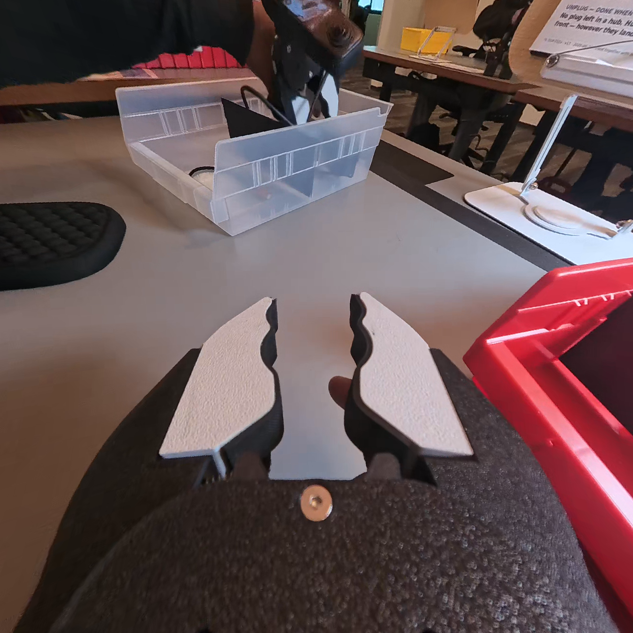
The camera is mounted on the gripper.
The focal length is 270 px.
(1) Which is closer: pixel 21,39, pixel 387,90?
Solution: Pixel 21,39
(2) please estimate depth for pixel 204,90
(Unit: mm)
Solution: 376 millimetres
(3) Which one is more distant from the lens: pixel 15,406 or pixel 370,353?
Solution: Pixel 15,406
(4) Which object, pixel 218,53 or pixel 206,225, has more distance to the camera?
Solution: Pixel 218,53
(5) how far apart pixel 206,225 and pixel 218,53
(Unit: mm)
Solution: 651 millimetres
